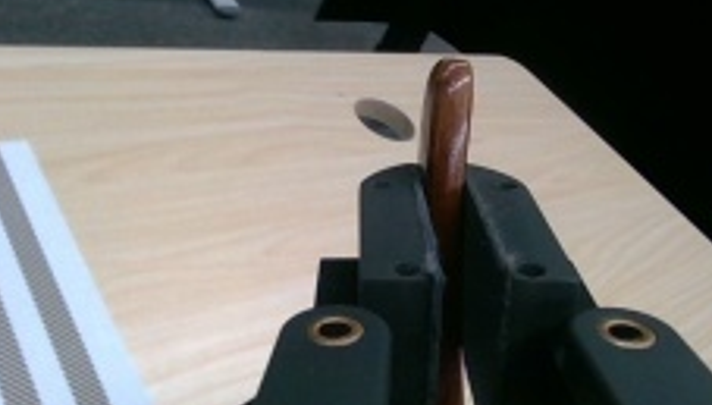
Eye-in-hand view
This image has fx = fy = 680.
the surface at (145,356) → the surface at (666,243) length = 43 centimeters
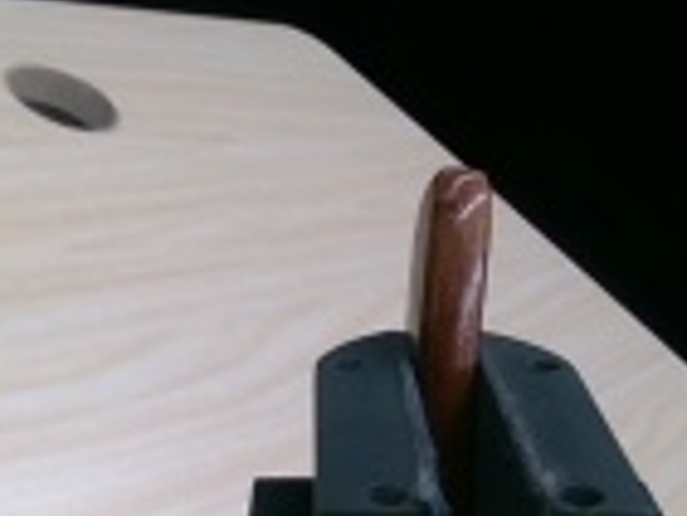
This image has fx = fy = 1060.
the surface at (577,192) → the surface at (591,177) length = 3 centimeters
